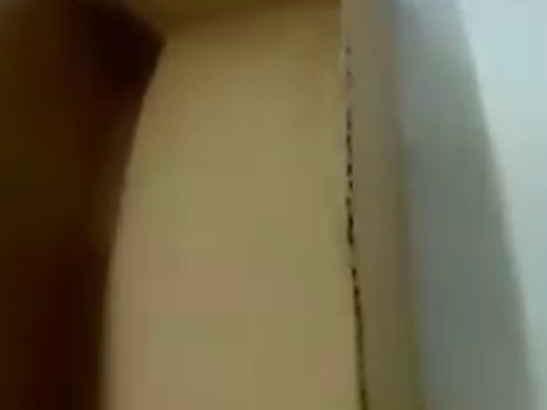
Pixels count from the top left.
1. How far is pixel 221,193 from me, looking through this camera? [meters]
around 0.176m
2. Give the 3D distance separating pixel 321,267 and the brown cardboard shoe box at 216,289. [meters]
around 0.039m
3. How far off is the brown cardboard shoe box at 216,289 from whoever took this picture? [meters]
around 0.157m
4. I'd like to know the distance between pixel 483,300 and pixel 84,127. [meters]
around 0.193m
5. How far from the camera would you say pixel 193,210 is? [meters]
around 0.178m
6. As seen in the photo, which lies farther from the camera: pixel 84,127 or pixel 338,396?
pixel 84,127
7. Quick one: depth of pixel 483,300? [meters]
around 0.121m
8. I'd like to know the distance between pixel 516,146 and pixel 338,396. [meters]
around 0.102m
